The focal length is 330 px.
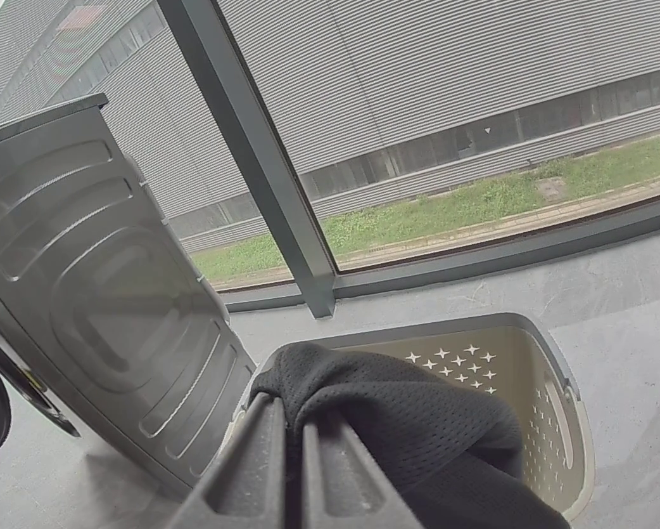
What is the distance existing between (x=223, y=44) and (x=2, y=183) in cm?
63.2

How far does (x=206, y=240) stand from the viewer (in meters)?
1.20

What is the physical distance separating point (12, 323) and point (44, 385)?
0.11 metres

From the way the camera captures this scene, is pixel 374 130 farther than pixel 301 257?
No

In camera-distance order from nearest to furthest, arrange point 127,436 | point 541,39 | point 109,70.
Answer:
point 127,436
point 541,39
point 109,70

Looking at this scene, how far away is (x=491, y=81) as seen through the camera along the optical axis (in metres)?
0.71

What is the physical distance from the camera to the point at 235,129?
0.75 meters

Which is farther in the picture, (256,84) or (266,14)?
(256,84)

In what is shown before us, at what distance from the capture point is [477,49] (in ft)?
2.21

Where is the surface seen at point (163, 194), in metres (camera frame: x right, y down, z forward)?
(-0.617, -0.250, 1.101)

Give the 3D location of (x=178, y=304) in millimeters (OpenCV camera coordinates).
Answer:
(-316, 92, 651)

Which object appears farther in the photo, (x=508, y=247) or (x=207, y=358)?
(x=508, y=247)

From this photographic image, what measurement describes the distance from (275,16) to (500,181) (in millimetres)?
766

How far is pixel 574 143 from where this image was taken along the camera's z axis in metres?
0.77

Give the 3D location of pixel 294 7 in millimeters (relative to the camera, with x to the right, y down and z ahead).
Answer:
(-75, -647, 674)

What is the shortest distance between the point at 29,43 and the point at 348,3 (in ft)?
4.19

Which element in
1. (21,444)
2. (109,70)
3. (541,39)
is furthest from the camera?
(21,444)

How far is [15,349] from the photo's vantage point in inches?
13.45

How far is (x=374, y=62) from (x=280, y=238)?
1.774ft

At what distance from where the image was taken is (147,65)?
796 mm

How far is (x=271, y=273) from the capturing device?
122.6cm

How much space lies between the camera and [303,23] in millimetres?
697

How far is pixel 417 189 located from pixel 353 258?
32.8 centimetres
